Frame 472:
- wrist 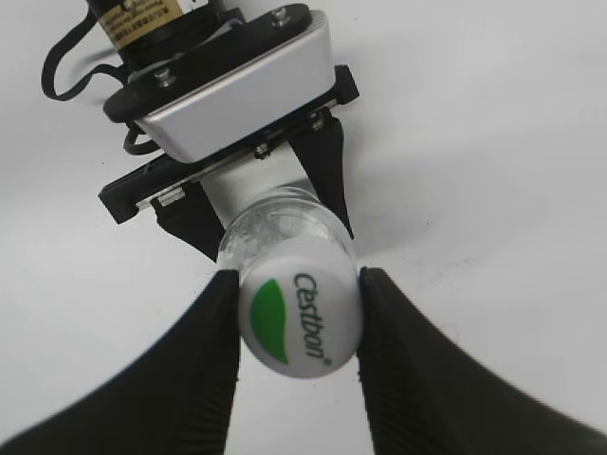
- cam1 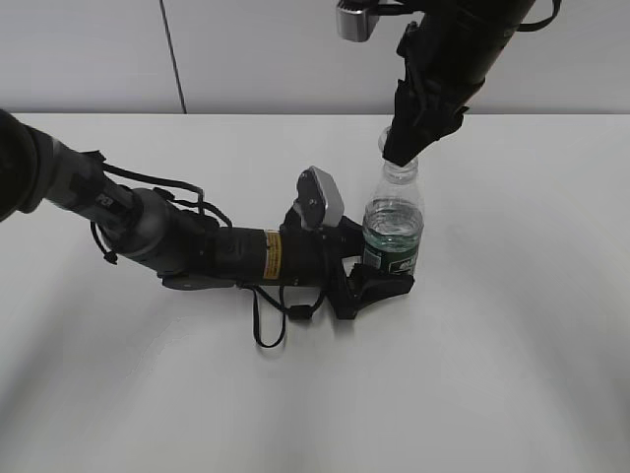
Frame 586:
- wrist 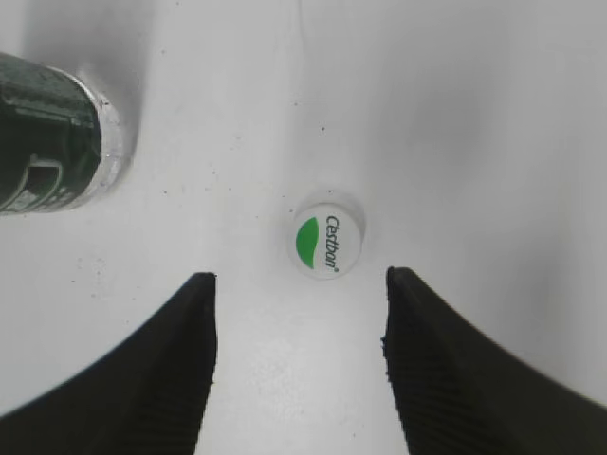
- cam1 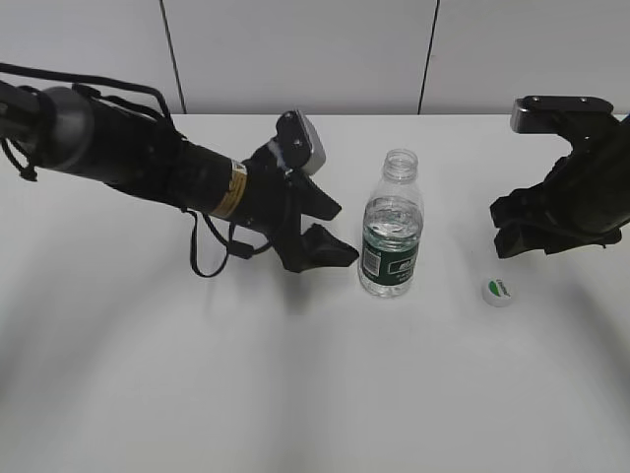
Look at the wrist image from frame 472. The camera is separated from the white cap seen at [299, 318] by 105 mm.
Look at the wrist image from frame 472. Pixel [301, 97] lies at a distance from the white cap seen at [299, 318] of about 89 mm.
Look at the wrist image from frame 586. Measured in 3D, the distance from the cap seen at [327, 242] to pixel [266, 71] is 77 mm.
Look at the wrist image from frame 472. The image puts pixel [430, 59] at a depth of 294 mm.
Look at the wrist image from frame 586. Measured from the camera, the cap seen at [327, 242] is 187 mm away.
